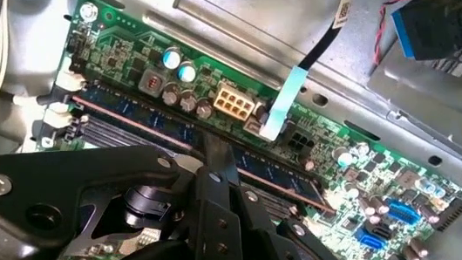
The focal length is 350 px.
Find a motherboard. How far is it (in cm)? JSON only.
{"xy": [139, 86], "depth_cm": 16.6}
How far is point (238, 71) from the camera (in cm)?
17.3
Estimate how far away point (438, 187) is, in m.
0.203
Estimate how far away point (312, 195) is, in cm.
17.8
